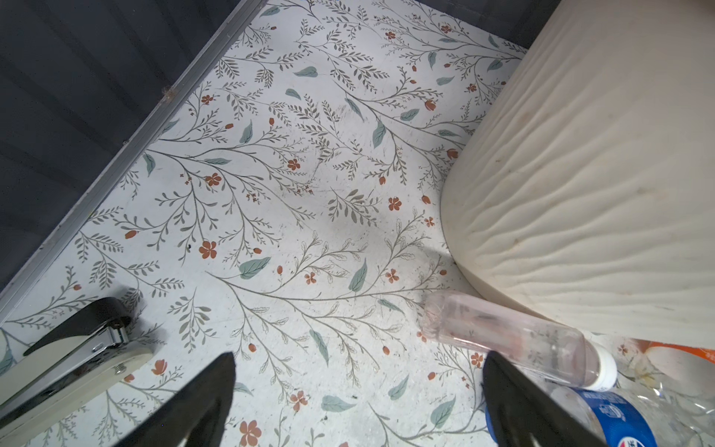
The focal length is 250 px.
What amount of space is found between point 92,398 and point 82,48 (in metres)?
0.320

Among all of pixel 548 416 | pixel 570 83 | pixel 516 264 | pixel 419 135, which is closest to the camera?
pixel 548 416

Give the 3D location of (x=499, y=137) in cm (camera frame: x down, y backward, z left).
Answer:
(-5.9, -18.2, -10.3)

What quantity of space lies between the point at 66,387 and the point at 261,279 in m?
0.151

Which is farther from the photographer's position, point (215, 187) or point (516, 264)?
point (215, 187)

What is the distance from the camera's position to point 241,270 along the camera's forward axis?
0.849ft

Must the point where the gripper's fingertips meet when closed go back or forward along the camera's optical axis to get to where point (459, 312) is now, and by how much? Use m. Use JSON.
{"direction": "forward", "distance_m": 0.113}

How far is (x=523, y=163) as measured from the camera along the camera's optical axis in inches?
6.15

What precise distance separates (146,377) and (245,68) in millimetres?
343

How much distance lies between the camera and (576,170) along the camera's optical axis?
12.4cm

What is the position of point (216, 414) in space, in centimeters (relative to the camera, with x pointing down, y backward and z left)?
(5.9, -8.3, 4.7)

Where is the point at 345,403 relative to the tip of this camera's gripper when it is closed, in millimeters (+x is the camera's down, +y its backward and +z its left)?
(105, -138, 10)

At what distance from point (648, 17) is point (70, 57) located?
43.9 centimetres

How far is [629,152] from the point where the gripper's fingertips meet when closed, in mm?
136

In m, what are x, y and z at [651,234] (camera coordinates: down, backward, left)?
(0.004, -0.106, -0.125)

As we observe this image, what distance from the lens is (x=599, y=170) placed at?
4.52 inches

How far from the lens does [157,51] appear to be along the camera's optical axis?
0.335 m

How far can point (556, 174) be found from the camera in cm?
13.5

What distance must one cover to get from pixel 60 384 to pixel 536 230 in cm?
37.2

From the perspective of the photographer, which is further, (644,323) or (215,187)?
(215,187)

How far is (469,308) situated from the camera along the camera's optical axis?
208mm

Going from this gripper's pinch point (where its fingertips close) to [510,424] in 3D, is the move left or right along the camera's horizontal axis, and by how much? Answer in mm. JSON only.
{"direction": "right", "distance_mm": 49}

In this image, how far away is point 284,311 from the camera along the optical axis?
9.89 inches

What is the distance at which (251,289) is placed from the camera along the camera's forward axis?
25.4 centimetres

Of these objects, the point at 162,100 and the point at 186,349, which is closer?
the point at 186,349

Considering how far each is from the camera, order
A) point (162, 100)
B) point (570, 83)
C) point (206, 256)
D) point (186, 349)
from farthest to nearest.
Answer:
point (162, 100) > point (206, 256) > point (186, 349) > point (570, 83)

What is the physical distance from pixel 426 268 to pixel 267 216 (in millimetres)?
184
